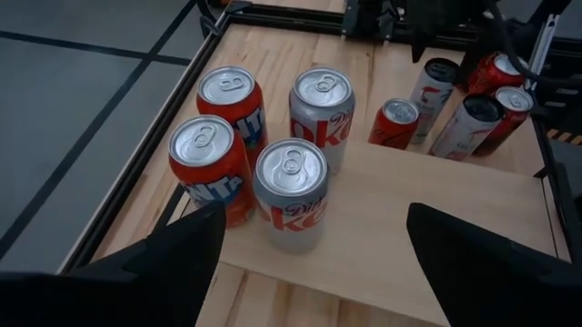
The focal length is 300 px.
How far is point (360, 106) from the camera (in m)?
0.62
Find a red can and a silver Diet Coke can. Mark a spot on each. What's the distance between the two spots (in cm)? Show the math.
Red can: at (395, 126), depth ≈ 44.3 cm
Silver Diet Coke can: at (433, 89), depth ≈ 45.5 cm
Difference in the image plane ≈ 8.8 cm
Depth difference = 45.5 - 44.3 = 1.2 cm
Total distance = √(difference in the image plane² + depth difference²) = √(8.8² + 1.2²) = 8.9 cm
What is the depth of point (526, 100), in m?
0.46
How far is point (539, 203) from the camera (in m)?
0.34
